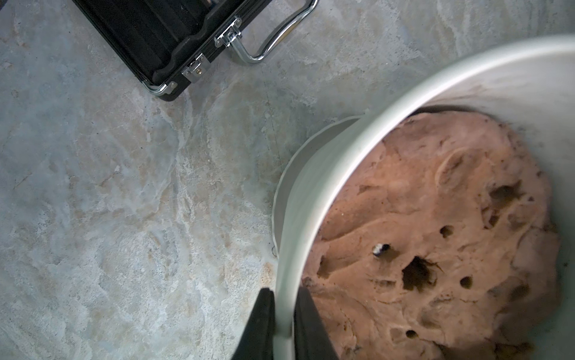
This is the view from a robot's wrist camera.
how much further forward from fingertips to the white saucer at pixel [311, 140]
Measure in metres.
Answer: 0.168 m.
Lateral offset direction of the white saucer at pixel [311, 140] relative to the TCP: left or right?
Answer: Right.
